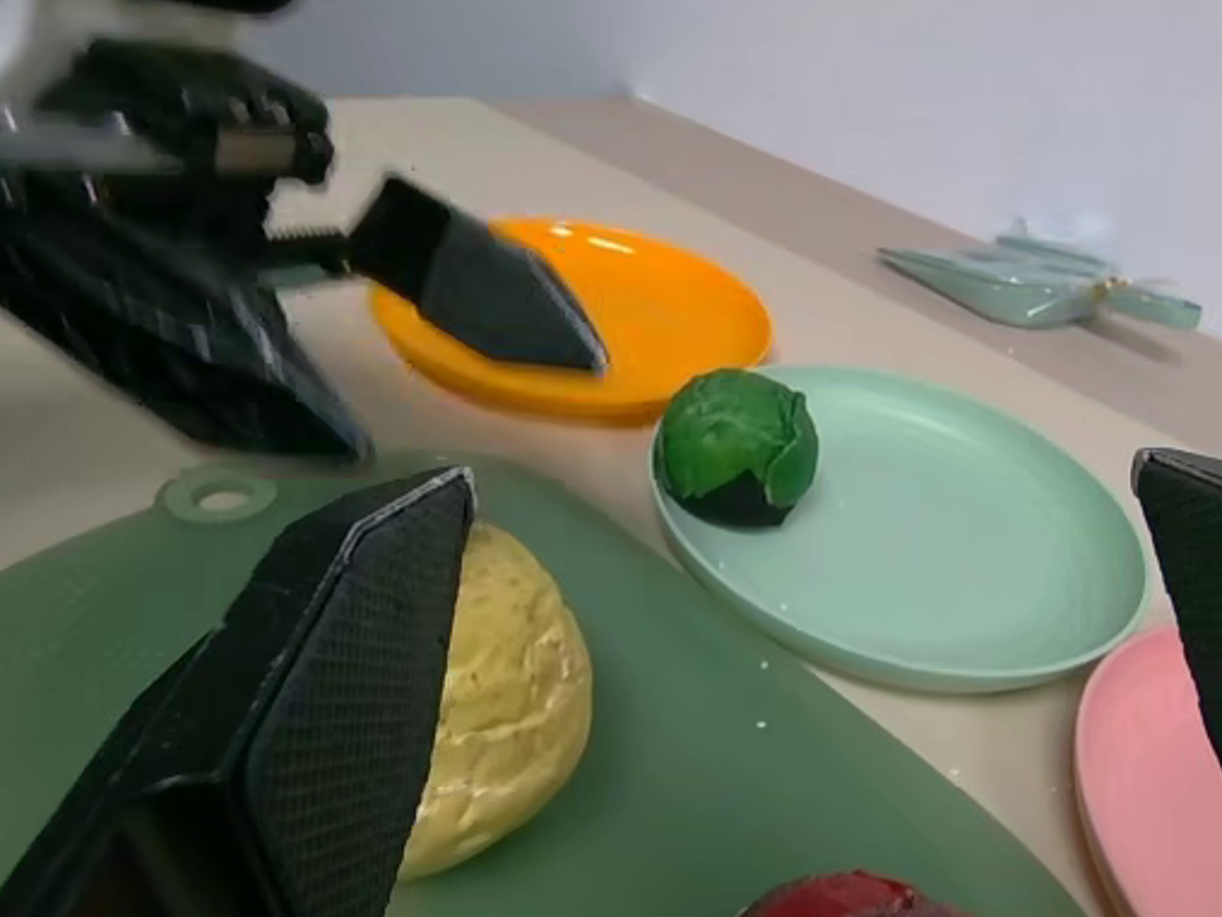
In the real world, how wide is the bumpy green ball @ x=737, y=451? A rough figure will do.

6 cm

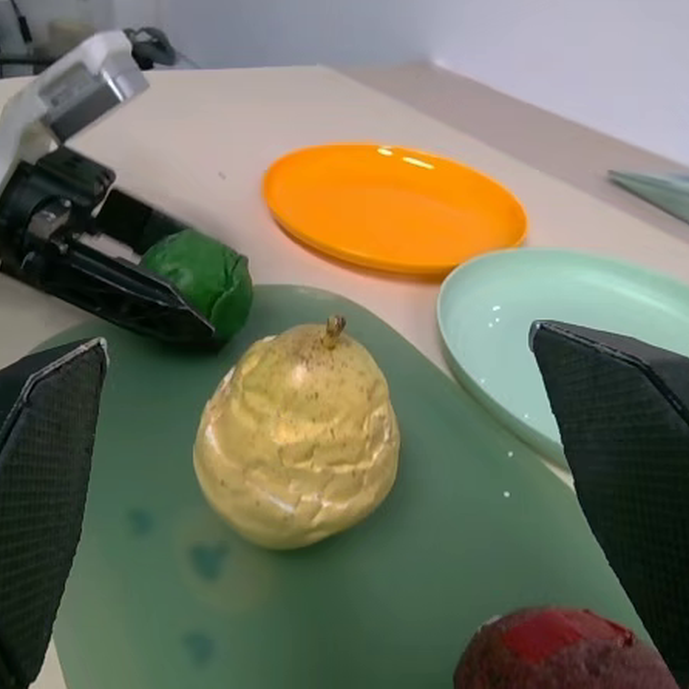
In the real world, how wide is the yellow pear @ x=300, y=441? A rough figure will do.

7 cm

